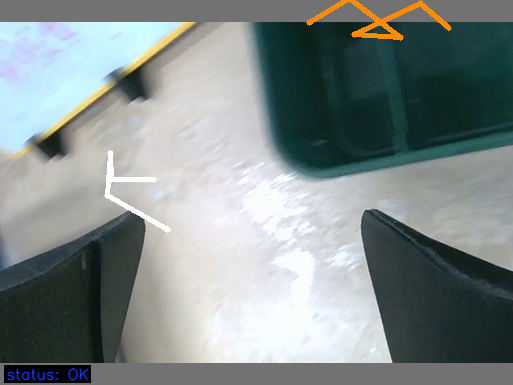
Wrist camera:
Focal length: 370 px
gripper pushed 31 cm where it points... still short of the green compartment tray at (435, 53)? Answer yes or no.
no
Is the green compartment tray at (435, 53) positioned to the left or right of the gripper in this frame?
right
